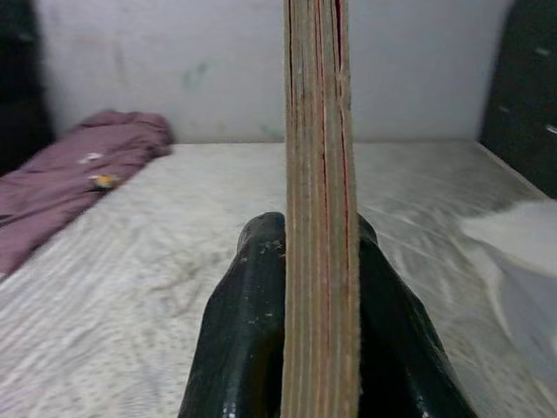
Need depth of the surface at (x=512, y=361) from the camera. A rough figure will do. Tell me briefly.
Around 510 mm.
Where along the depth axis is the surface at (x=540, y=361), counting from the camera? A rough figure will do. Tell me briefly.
The surface at (x=540, y=361) sits about 450 mm away.
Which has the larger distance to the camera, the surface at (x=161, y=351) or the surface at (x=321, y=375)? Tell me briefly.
The surface at (x=161, y=351) is farther.
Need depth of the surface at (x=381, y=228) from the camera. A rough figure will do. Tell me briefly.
Around 832 mm.
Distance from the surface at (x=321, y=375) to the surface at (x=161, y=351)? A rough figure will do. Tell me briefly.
It comes to 557 mm.
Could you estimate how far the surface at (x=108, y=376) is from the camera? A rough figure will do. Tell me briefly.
It's 512 mm away.
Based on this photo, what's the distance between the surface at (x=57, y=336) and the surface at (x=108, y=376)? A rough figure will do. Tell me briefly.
146 mm or so.
